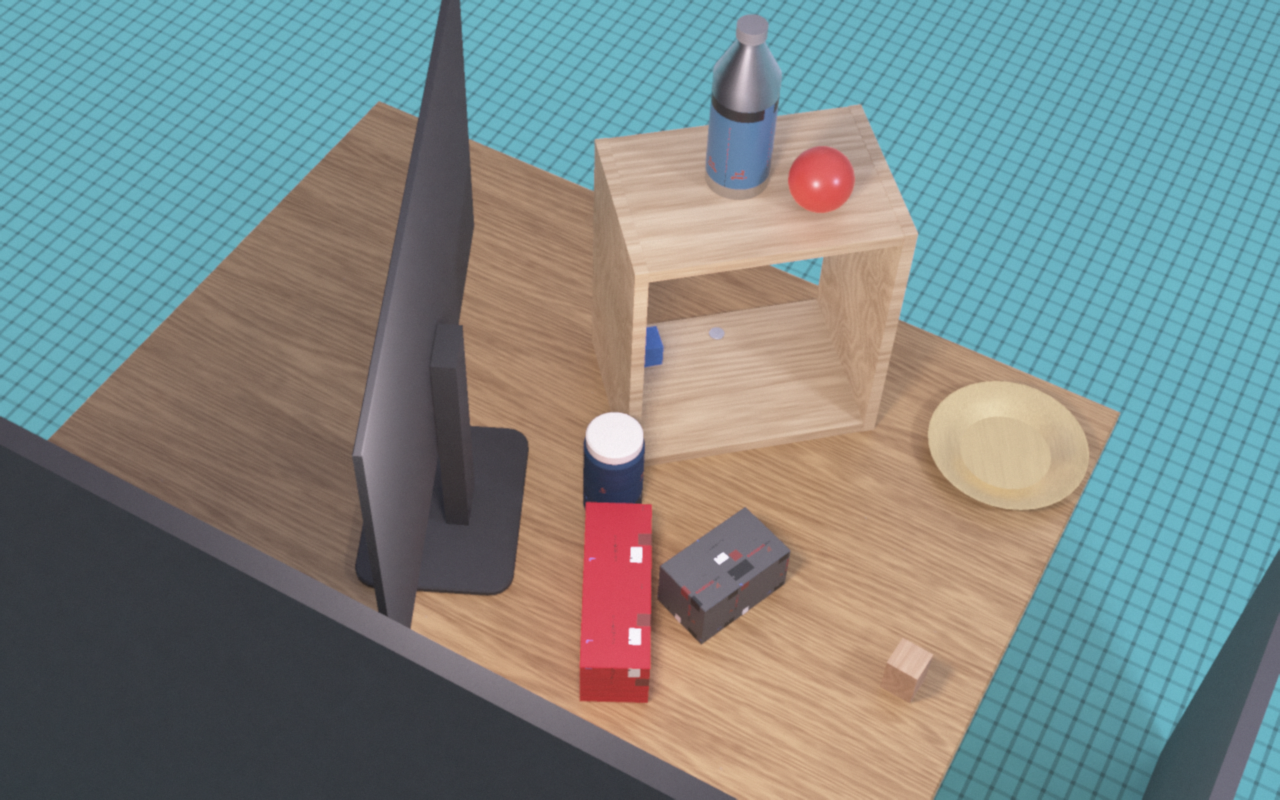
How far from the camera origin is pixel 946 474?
1.934m

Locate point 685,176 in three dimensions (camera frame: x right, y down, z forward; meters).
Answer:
(0.047, -0.230, 1.782)

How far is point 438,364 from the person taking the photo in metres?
1.674

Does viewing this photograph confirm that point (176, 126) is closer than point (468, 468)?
No

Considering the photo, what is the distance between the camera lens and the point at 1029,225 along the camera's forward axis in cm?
313.0

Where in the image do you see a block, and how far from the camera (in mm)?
(906, 670), 1744 mm

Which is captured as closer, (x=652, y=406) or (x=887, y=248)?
(x=887, y=248)

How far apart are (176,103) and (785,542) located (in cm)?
185.2

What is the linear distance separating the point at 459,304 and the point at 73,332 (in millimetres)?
1260

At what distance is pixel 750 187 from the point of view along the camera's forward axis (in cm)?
175.1

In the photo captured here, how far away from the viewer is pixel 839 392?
6.595 feet

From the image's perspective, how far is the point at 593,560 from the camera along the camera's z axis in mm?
1789

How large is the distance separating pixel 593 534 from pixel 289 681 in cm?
55.1

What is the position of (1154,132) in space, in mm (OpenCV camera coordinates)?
(978, -509, 3293)

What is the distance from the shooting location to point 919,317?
9.791ft

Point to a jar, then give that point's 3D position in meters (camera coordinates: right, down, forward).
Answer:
[613,460], at (-0.028, 0.063, 1.803)

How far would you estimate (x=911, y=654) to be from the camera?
175.5 centimetres

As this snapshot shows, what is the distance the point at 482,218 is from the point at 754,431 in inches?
18.63

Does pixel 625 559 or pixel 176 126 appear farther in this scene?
pixel 176 126
